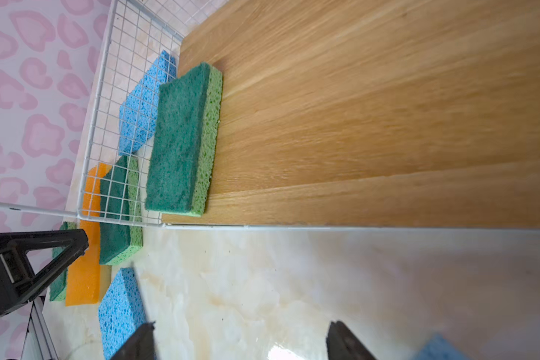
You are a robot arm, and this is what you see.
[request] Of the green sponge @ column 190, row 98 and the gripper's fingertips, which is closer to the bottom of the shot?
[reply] The gripper's fingertips
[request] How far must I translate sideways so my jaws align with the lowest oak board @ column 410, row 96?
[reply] 3.2 inches to the right
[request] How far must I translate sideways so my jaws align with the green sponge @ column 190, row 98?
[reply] 1.5 inches to the left
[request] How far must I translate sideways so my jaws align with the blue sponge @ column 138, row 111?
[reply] 4.5 inches to the left
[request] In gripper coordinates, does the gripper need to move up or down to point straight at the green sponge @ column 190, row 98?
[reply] Up
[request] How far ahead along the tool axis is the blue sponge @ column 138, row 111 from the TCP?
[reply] About 9.6 inches
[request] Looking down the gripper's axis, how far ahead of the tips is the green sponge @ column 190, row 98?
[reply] About 6.2 inches
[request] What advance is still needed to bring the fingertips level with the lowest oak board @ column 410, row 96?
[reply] About 2.3 inches
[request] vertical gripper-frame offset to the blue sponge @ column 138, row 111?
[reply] 1.5 inches up
